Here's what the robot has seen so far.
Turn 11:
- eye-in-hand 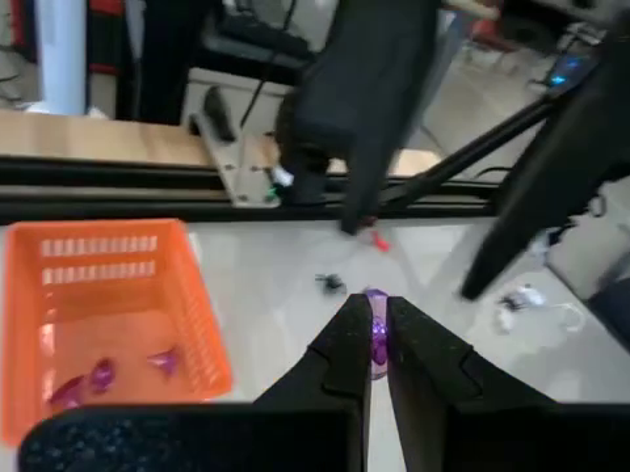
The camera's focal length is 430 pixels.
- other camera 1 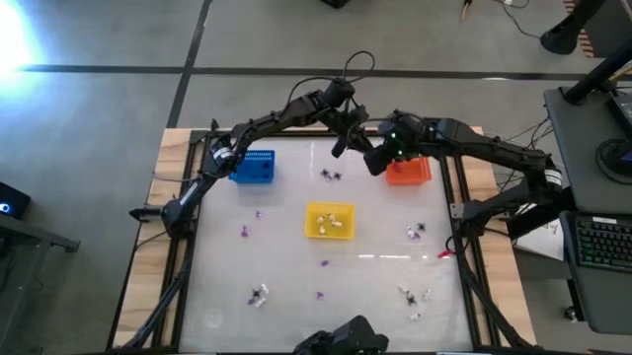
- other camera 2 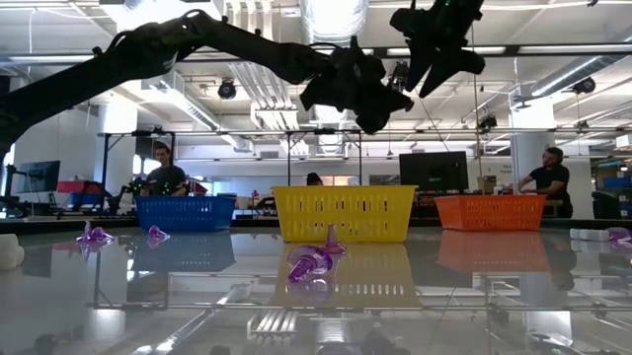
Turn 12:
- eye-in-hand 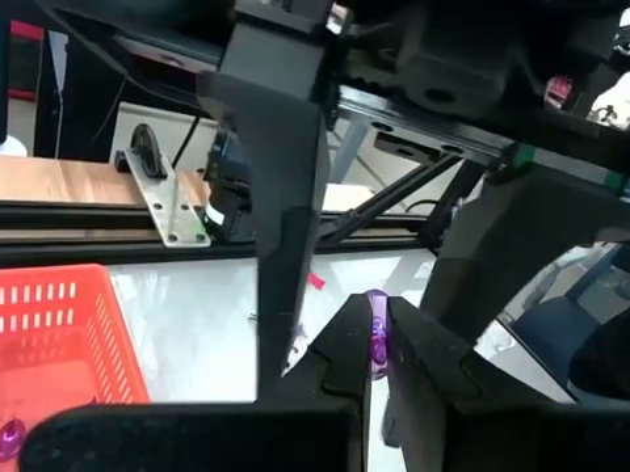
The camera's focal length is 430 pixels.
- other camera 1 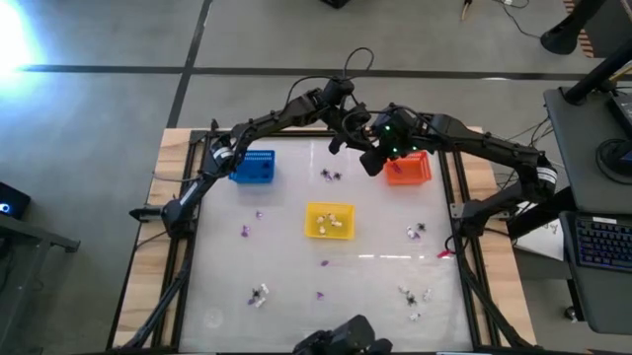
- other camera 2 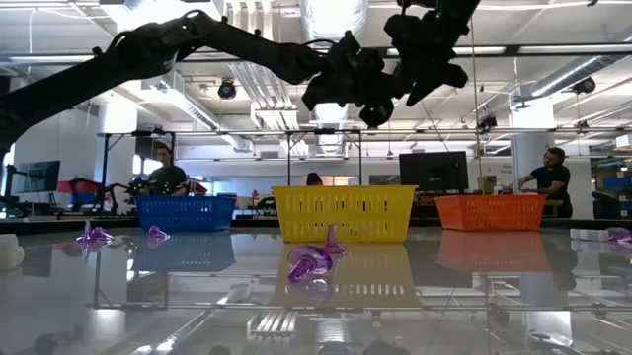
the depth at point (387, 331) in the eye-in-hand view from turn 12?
90 millimetres
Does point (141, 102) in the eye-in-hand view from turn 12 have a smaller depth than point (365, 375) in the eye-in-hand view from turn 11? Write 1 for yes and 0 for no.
0
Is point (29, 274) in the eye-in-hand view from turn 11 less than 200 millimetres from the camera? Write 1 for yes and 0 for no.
0
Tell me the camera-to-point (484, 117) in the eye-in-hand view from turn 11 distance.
3264 millimetres
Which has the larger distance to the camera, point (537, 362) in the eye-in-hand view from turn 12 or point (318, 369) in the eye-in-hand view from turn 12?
Point (537, 362) in the eye-in-hand view from turn 12
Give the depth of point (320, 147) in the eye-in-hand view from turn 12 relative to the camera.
101 millimetres
